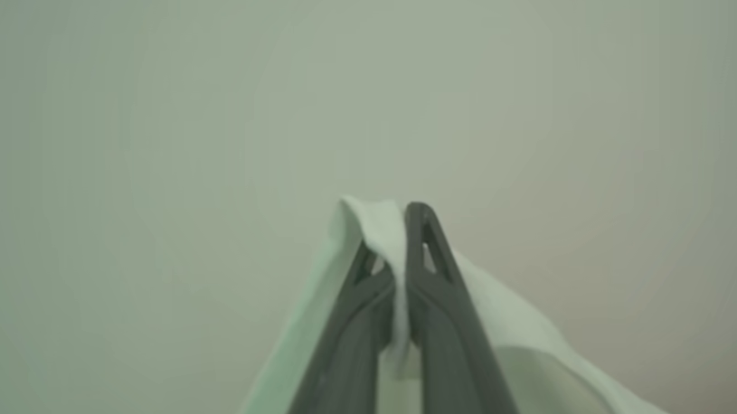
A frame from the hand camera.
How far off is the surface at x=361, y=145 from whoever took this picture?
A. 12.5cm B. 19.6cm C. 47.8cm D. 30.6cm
D
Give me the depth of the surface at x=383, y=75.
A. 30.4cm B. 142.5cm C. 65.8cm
A
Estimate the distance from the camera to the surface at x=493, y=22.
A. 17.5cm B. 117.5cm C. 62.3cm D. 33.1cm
D
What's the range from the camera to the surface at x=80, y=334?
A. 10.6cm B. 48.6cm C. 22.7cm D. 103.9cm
C
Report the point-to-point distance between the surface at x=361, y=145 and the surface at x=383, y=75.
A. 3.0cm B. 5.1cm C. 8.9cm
B
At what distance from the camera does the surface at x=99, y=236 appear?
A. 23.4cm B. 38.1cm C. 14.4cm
A
